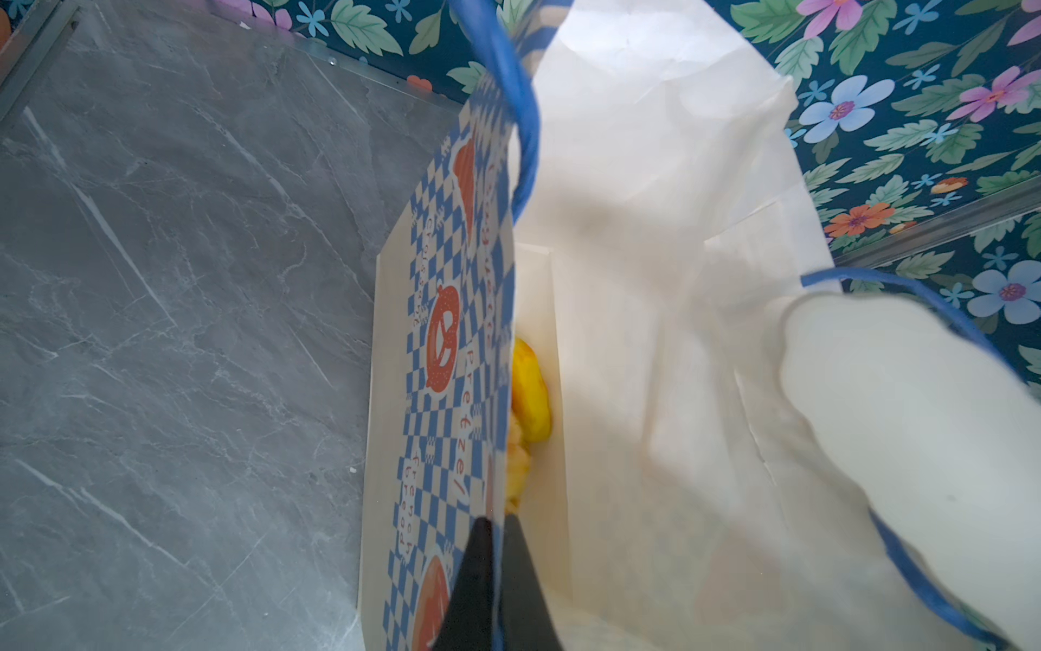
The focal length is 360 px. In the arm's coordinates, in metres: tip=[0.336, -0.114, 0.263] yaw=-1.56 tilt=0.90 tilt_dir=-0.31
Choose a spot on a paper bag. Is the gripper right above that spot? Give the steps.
Paper bag: at (674, 164)
Where the gripper would land: (388, 499)
Error right in the picture ≈ 0.116 m
Error up in the picture ≈ 0.170 m
Picture right, in the arm's axes = (cos(yaw), sin(yaw)) = (cos(-1.56), sin(-1.56)) = (0.011, -1.000)
Picture up, in the arm's axes = (-sin(yaw), cos(yaw)) = (1.000, 0.011)
Move = error right · picture right + error up · picture up = 0.116 · (0.011, -1.000) + 0.170 · (1.000, 0.011) = (0.171, -0.114) m
Target = tip + move = (0.336, -0.114) + (0.171, -0.114) = (0.507, -0.228) m
Distance to move = √(0.171² + (-0.114)²) = 0.206 m
Lined up (within 0.02 m)? 0.206 ≥ 0.02, so no
